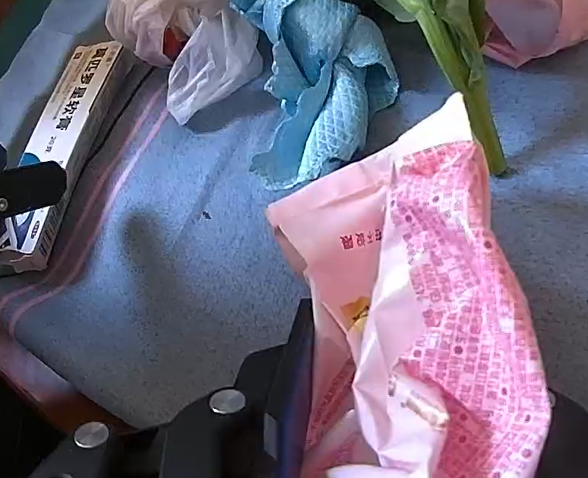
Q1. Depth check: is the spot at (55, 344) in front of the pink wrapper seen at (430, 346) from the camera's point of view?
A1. no

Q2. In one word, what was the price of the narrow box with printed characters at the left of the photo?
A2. Unknown

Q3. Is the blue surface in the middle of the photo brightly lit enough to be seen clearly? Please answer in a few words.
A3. Yes, clearly visible

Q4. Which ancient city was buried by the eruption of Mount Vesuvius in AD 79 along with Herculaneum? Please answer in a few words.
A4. The Roman city of Pompeii

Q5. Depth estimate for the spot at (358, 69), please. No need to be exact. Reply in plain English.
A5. Roughly 7 inches.

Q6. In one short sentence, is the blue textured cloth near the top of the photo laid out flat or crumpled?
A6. The blue textured cloth is crumpled.

